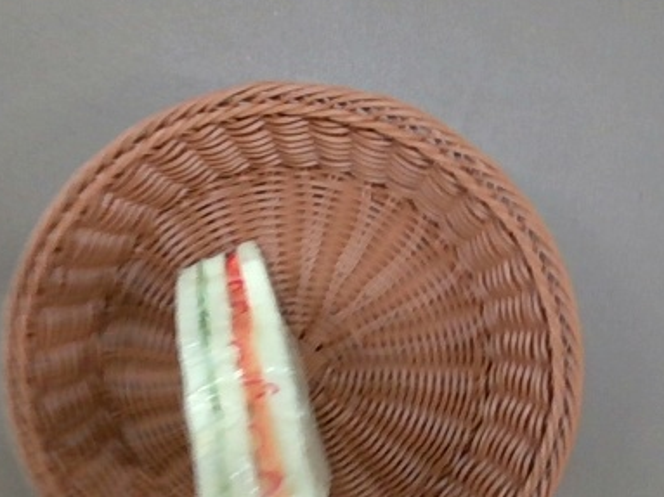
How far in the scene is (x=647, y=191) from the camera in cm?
38.2

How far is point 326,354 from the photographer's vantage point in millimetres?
368

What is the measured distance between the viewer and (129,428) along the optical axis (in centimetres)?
37.7

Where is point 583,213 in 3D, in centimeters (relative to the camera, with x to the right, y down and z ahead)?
(14.0, -1.9, 38.3)

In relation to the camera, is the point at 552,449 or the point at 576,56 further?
the point at 576,56

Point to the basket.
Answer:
(448,324)

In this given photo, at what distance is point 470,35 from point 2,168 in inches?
10.56

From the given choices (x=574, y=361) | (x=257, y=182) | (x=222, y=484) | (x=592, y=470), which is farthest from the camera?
(x=592, y=470)

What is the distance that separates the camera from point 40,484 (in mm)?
336

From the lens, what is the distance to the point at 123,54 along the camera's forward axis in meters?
0.374

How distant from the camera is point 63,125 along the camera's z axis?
0.376m

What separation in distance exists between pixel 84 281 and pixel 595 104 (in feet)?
0.957

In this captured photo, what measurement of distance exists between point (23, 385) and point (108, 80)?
17.0 centimetres

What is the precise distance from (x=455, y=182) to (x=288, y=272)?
0.101 m

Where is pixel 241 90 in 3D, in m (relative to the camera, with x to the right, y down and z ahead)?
(-0.042, -0.072, 0.319)

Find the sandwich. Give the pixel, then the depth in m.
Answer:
(250,402), 0.290 m

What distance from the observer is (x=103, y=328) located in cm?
36.9

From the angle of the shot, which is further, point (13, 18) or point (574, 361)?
point (13, 18)

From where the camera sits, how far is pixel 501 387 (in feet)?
1.191
